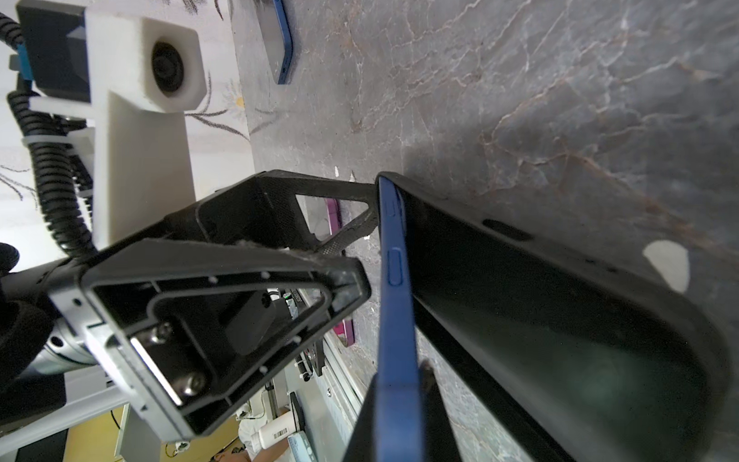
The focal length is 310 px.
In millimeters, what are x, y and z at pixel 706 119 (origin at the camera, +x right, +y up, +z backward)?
(73, 22, -58)

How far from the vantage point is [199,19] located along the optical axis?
586 mm

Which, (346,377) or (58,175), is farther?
(346,377)

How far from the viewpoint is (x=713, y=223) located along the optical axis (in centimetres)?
6.0

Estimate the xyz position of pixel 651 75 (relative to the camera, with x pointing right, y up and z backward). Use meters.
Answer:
(0.067, 0.035, -0.064)

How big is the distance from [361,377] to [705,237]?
295 mm

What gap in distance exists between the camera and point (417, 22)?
13.2cm

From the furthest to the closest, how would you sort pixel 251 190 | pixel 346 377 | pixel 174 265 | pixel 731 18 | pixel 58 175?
pixel 346 377
pixel 251 190
pixel 58 175
pixel 174 265
pixel 731 18

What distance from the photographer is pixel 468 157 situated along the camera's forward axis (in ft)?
0.403

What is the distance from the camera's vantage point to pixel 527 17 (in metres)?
0.088

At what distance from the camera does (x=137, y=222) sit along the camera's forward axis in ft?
0.467

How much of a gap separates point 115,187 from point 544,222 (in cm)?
16.0

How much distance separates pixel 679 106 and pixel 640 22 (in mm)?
21

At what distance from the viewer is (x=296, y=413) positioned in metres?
0.724

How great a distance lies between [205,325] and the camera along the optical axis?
12.1 cm

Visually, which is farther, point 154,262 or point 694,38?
point 154,262

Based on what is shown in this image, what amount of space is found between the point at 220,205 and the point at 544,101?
150 mm

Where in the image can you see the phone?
(397, 331)
